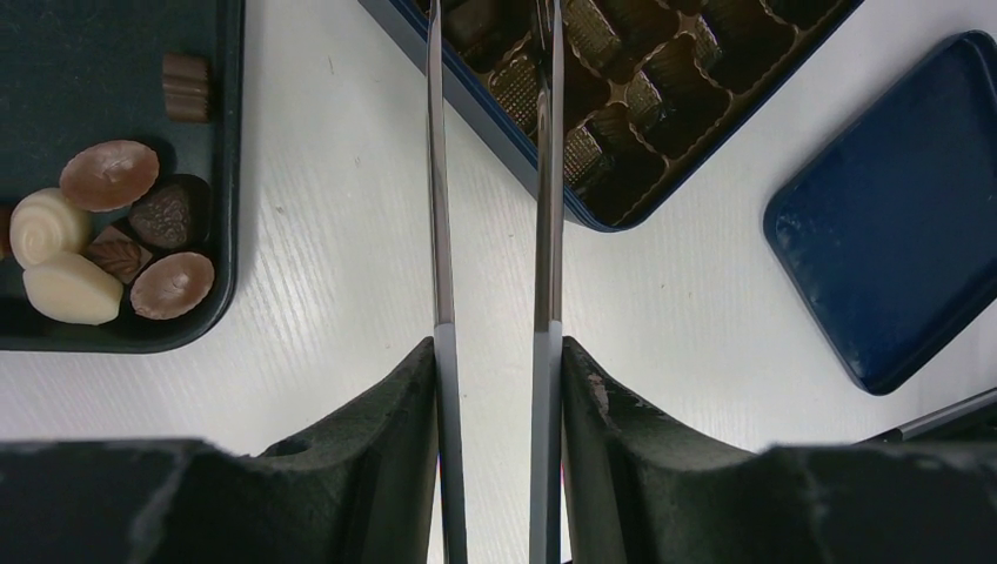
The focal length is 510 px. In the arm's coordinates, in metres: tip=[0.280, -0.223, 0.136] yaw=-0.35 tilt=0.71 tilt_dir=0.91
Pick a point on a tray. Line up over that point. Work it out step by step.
Tray: pixel (81, 49)
Going straight down, the gripper lands at: (442, 271)
Error right in the image ≈ -0.144 m
Error up in the image ≈ 0.101 m
Image right, in the arm's axes = (cos(yaw), sin(yaw)) = (cos(-0.35), sin(-0.35)) = (0.939, -0.343)
Image up, in the arm's axes = (-sin(yaw), cos(yaw)) = (0.343, 0.939)
Move = error right × image right + error up × image up = -0.144 × (0.939, -0.343) + 0.101 × (0.343, 0.939) = (-0.101, 0.144) m
Target = tip + move = (0.280, -0.223) + (-0.101, 0.144) = (0.179, -0.079) m
Distance to move = √((-0.101)² + 0.144²) = 0.176 m
Already lined up (within 0.02 m)? 0.176 ≥ 0.02, so no
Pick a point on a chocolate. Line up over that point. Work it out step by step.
Chocolate: pixel (174, 282)
Going straight down, the gripper lands at: (442, 271)
Error right in the image ≈ -0.120 m
Error up in the image ≈ 0.005 m, after correcting for the viewing angle (in raw pixels, the point is below the landing spot)
Image right, in the arm's axes = (cos(yaw), sin(yaw)) = (cos(-0.35), sin(-0.35)) = (0.939, -0.343)
Image up, in the arm's axes = (-sin(yaw), cos(yaw)) = (0.343, 0.939)
Move = error right × image right + error up × image up = -0.120 × (0.939, -0.343) + 0.005 × (0.343, 0.939) = (-0.111, 0.046) m
Target = tip + move = (0.280, -0.223) + (-0.111, 0.046) = (0.169, -0.177) m
Distance to move = √((-0.111)² + 0.046²) = 0.120 m
Already lined up (within 0.02 m)? 0.120 ≥ 0.02, so no
